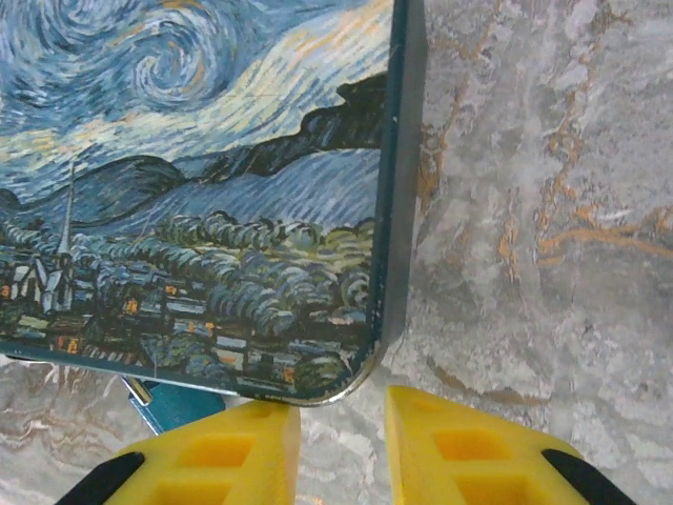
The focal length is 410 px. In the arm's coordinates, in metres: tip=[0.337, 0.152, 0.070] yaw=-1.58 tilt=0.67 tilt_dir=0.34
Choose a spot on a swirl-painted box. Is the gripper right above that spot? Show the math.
Swirl-painted box: pixel (208, 157)
Where the gripper would land: (382, 376)
Gap right in the image ≈ -0.022 m
Gap up in the image ≈ 0.054 m
Image right, in the arm's axes = (cos(yaw), sin(yaw)) = (cos(-1.58), sin(-1.58)) = (-0.009, -1.000)
Image up, in the arm's axes = (-sin(yaw), cos(yaw)) = (1.000, -0.009)
Move = gap right · image right + gap up · image up = -0.022 · (-0.009, -1.000) + 0.054 · (1.000, -0.009) = (0.054, 0.022) m
New position = tip + move = (0.337, 0.152) + (0.054, 0.022) = (0.391, 0.174) m
Distance to move = √(0.054² + 0.022²) = 0.058 m
Lined up (within 0.02 m)? 0.058 ≥ 0.02, so no
